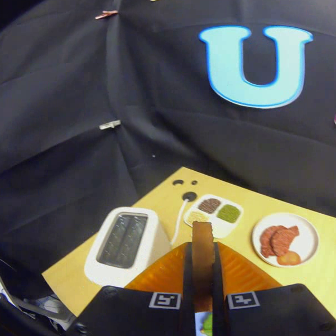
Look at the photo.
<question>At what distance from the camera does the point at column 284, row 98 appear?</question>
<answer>approximately 404 millimetres</answer>
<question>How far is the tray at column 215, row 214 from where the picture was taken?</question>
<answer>approximately 548 millimetres</answer>
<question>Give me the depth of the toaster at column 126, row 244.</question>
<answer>approximately 337 millimetres</answer>
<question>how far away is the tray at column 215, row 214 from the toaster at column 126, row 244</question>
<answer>approximately 319 millimetres</answer>
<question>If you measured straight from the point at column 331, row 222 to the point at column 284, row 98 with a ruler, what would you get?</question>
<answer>approximately 488 millimetres</answer>
